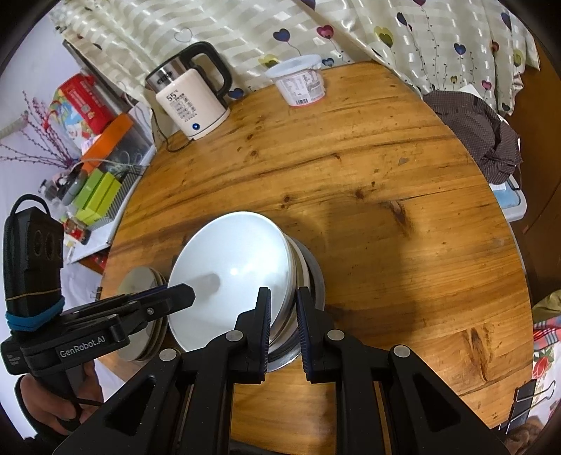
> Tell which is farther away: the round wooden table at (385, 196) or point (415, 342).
the round wooden table at (385, 196)
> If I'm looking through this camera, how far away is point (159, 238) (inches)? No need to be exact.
approximately 14 inches
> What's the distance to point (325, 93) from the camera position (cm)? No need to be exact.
approximately 38 centimeters
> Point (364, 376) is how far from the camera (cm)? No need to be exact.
approximately 5 centimeters
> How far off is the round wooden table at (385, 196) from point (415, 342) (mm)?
approximately 152 millimeters
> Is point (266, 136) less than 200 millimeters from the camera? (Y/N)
N
